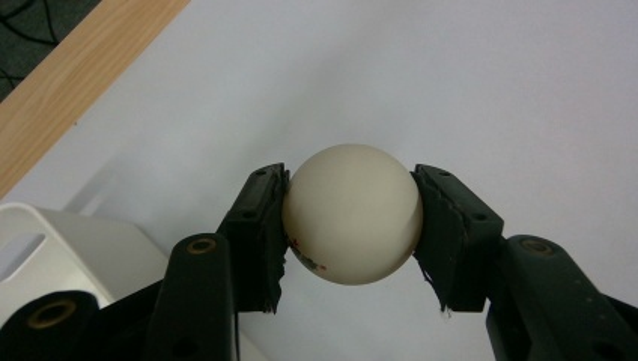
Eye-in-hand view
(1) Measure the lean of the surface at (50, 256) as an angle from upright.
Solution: 6 deg
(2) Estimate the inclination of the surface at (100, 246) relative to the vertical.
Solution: 3 deg
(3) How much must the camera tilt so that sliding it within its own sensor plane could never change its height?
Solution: 12 deg
